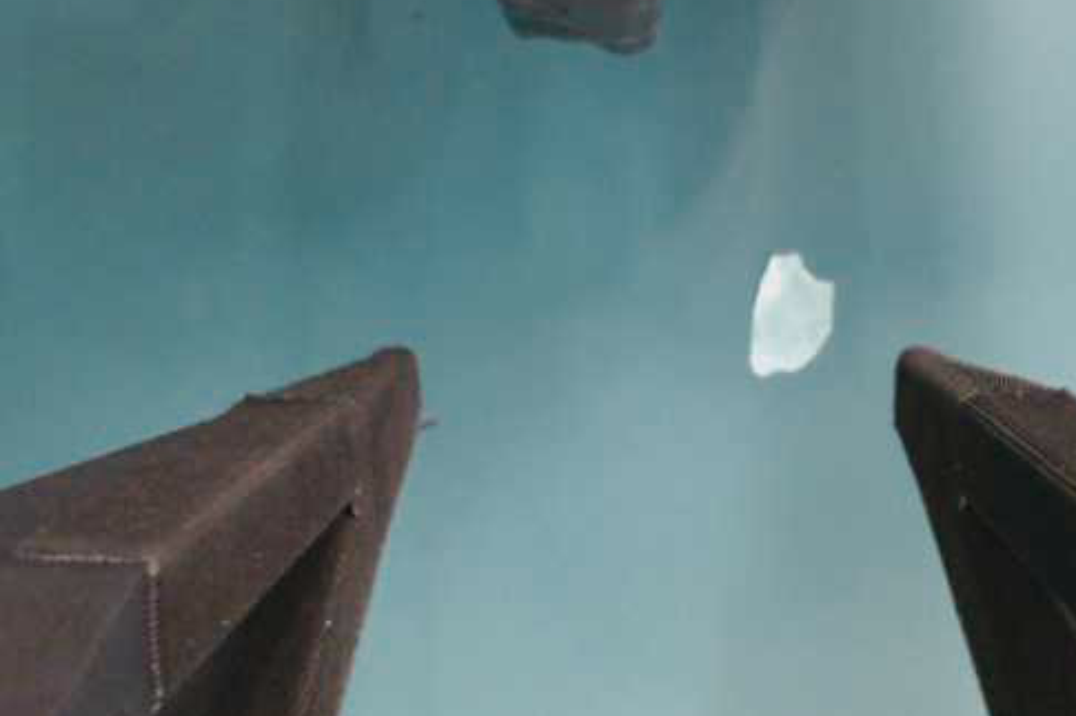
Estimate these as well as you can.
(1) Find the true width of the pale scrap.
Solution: approximately 12 mm
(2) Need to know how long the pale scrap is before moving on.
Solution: approximately 18 mm
